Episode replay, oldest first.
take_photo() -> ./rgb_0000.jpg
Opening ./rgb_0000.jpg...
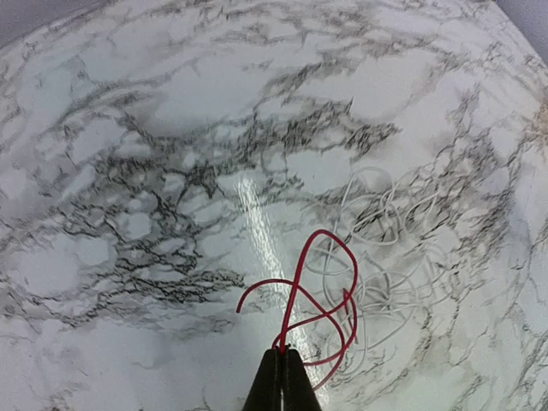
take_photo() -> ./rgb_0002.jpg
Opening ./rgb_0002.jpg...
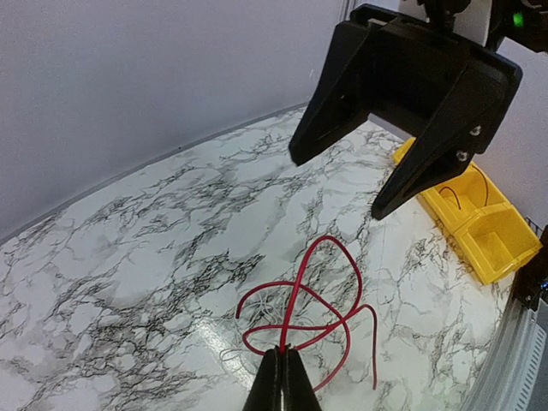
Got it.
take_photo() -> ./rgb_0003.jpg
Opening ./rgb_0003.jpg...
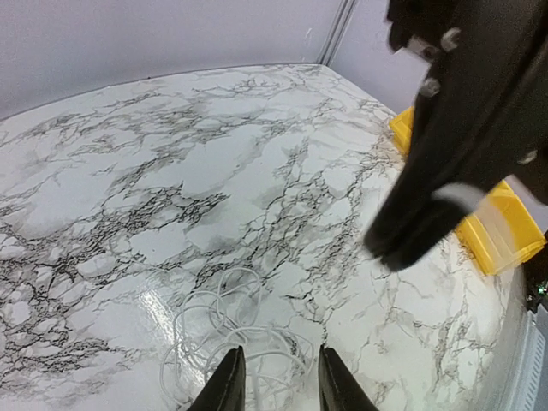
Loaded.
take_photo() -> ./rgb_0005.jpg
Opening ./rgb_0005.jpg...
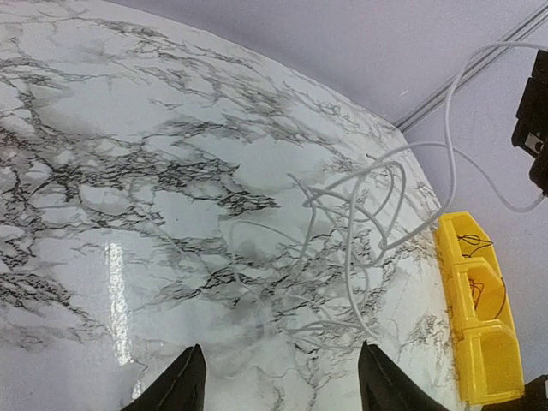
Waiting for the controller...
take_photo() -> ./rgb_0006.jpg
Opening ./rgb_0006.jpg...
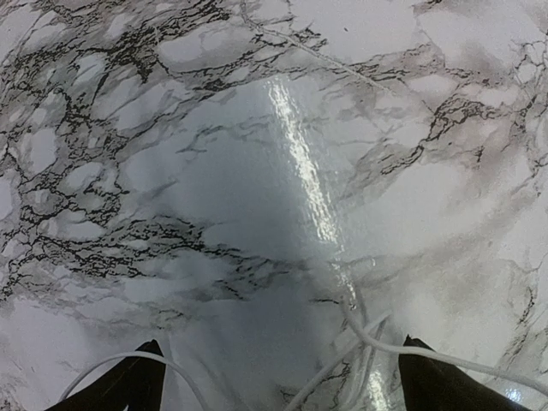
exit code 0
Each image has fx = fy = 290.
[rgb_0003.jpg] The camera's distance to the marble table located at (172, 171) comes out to 13.0 in.
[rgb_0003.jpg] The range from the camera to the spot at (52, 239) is 8.9 in.
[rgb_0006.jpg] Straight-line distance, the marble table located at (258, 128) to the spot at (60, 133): 3.6 in.
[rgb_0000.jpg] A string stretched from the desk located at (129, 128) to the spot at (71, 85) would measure 4.3 in.
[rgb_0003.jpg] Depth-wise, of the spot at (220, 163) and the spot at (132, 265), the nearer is the spot at (132, 265).
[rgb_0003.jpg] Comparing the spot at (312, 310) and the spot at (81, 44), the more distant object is the spot at (81, 44).
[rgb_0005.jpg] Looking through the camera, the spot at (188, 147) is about 10.0 in away.
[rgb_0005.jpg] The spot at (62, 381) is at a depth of 4.3 in.
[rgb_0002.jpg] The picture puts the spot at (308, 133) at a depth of 5.1 in.
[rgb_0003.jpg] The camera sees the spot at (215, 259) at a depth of 10.7 in.
